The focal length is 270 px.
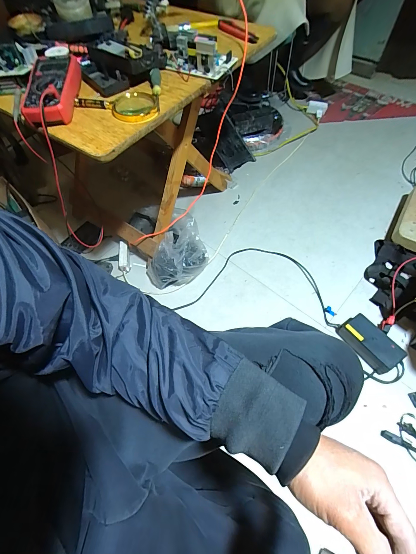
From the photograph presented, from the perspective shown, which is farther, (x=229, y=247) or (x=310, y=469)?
(x=229, y=247)

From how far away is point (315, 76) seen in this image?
1.527m

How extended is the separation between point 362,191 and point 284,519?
115.9 centimetres

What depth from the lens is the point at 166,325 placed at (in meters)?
0.298

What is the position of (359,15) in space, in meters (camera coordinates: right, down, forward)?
(0.714, -1.234, 1.314)

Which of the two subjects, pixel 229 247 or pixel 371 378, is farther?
pixel 229 247

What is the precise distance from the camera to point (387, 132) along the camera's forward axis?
133.0 centimetres

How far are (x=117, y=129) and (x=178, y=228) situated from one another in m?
0.464

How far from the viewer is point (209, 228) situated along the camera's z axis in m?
1.106

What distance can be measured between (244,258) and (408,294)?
53.8cm

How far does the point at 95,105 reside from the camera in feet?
1.849

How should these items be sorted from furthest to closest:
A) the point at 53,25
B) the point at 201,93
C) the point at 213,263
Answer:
the point at 213,263 → the point at 53,25 → the point at 201,93

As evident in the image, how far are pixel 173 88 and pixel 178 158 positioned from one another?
216 millimetres

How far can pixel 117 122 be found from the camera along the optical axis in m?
0.542

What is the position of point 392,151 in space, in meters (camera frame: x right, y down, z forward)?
(0.837, -0.569, 1.255)

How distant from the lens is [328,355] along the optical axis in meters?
0.322

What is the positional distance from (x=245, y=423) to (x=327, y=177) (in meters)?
1.224

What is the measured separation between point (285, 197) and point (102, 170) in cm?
84.2

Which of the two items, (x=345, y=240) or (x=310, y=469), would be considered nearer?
(x=310, y=469)

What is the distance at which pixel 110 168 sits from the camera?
49.19 inches

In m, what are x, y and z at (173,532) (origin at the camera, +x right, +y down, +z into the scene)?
(-0.045, 0.337, 0.357)

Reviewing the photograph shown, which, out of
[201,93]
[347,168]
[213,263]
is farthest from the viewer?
[347,168]

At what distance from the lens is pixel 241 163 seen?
1.242m
